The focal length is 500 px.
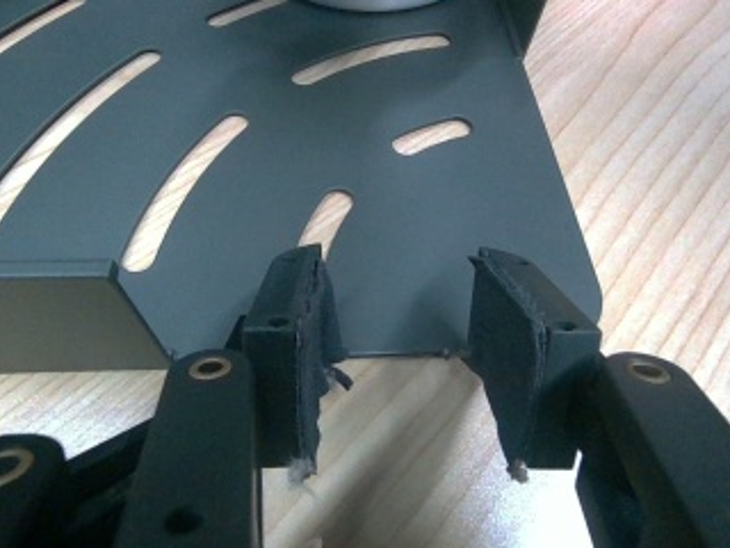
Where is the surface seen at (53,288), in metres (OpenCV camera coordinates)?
(-0.042, 0.002, 0.065)

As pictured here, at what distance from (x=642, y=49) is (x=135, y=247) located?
0.18 metres

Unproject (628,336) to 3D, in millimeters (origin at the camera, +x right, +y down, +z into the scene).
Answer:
(61, 15, 116)

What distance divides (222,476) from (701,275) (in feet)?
0.43

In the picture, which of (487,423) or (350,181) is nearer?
(487,423)

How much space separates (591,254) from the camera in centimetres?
12.8

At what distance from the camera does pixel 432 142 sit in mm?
141

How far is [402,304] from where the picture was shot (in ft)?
0.38

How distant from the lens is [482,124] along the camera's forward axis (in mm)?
147

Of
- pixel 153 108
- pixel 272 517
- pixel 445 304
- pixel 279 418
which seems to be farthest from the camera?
pixel 153 108

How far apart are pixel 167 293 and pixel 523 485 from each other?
84mm

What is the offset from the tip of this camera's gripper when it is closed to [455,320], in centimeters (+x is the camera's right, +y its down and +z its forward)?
(1.3, 0.4, 0.0)

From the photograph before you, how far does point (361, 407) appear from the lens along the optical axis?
4.09 inches

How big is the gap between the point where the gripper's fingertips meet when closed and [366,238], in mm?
20

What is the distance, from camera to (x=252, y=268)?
110mm

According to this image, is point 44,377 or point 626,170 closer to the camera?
point 44,377

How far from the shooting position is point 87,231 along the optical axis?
112 millimetres

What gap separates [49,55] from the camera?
0.15 metres

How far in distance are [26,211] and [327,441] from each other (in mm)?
88

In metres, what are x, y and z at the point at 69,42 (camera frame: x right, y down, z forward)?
(-0.093, -0.073, 0.152)

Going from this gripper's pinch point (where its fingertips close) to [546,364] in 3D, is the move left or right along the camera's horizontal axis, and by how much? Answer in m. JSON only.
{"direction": "right", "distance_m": 0.017}

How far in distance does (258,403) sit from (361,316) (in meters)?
0.05

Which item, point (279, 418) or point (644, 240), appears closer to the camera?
point (279, 418)

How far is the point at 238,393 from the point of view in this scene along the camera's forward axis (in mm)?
60

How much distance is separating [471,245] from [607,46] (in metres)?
0.11

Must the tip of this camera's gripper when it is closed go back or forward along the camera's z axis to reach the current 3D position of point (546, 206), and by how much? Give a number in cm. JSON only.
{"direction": "forward", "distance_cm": 2.1}

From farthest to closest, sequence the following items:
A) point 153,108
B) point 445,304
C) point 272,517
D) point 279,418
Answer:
1. point 153,108
2. point 445,304
3. point 272,517
4. point 279,418
